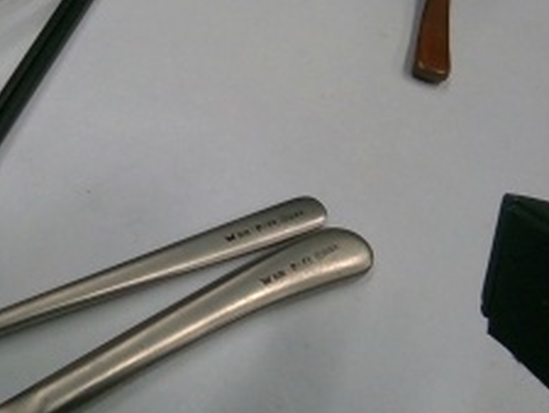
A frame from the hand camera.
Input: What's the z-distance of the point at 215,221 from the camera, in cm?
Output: It's about 17.2 cm away.
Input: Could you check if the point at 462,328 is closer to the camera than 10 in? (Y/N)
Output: Y.
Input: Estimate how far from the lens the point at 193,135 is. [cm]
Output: Maybe 19.2 cm.
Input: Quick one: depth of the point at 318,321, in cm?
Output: Depth: 16.0 cm.
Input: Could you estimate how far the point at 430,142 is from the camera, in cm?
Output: Roughly 22.1 cm.
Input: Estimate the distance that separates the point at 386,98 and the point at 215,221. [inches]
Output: ~4.0 in
